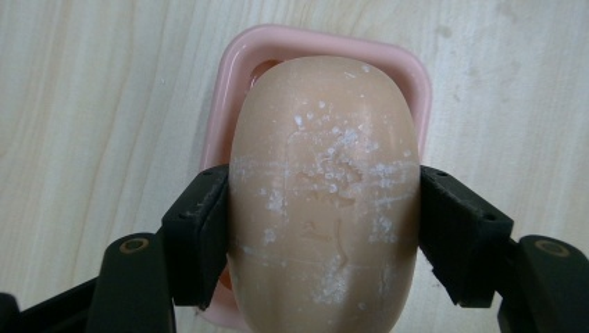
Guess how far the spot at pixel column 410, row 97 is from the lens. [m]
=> 0.127 metres
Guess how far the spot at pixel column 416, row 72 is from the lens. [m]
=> 0.122 metres
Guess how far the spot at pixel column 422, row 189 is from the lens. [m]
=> 0.088 metres
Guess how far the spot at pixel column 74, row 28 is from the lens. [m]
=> 0.153 metres
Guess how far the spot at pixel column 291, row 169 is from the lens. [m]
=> 0.075 metres
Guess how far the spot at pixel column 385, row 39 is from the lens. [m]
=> 0.149 metres
